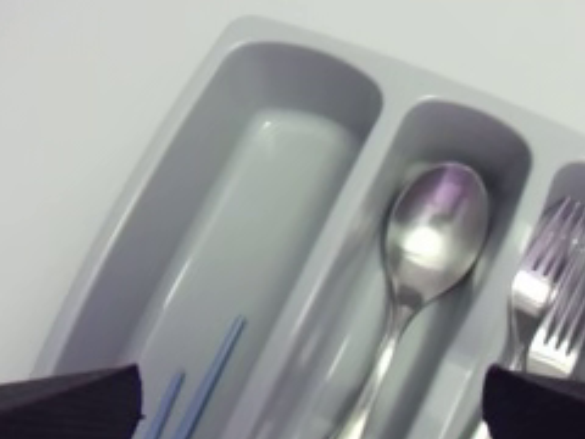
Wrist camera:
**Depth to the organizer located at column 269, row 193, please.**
27.4 centimetres

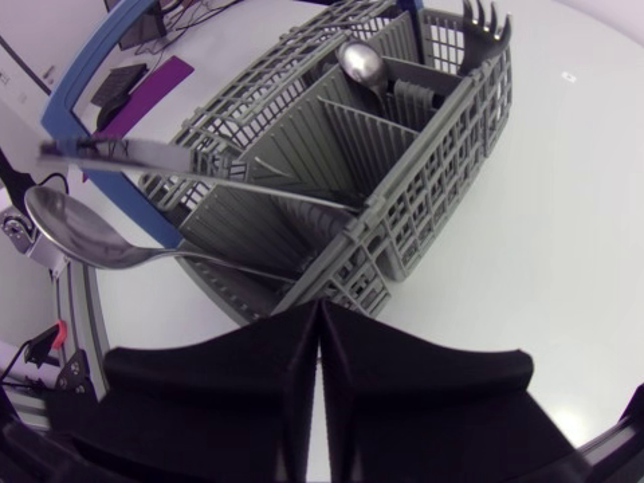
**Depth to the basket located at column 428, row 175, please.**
15.5 centimetres

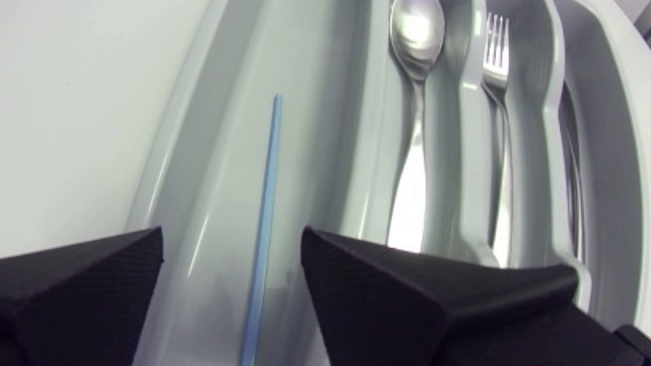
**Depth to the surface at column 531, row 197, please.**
20.1 centimetres

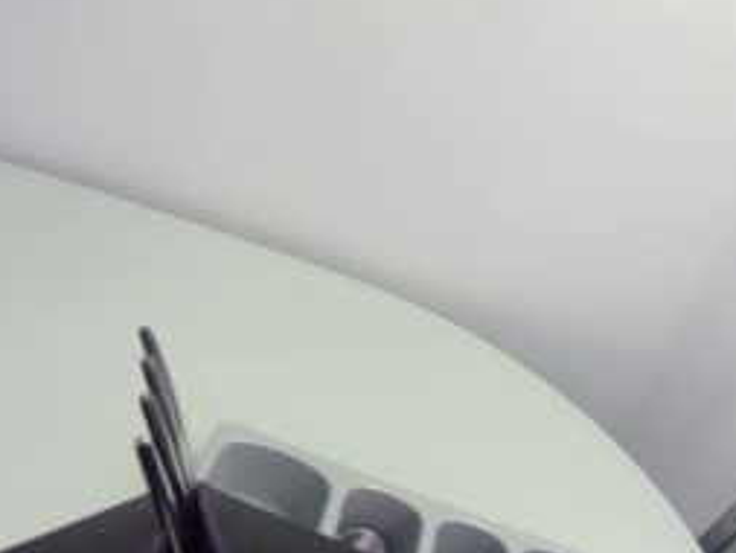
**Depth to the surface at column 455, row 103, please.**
62.8 centimetres

